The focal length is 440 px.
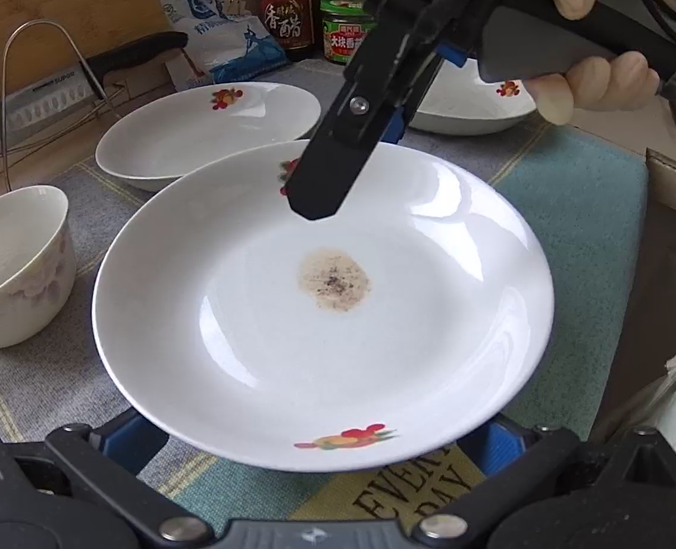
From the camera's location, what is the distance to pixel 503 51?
0.473 feet

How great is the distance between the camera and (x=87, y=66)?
1.109 feet

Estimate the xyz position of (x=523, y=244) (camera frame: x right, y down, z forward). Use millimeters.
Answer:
(70, -12, 157)

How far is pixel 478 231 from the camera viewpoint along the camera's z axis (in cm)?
17.8

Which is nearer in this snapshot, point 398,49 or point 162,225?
point 398,49

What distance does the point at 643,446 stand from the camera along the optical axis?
0.241ft

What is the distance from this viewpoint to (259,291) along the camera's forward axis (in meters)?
0.176

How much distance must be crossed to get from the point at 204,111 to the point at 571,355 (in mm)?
354

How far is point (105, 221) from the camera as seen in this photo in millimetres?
285

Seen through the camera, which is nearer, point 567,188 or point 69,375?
point 69,375

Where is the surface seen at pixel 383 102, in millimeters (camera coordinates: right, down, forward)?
(12, -45, 109)

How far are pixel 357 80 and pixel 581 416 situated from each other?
16.3 cm

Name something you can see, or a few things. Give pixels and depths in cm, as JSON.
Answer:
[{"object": "white plate", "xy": [319, 310], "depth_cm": 17.2}, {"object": "cleaver", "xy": [21, 113], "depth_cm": 30.7}]

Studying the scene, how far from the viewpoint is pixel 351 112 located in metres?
0.113

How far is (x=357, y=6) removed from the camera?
1.522 feet

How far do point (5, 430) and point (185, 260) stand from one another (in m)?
0.134

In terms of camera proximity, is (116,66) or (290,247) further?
(116,66)

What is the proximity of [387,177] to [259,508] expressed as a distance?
15.8 cm
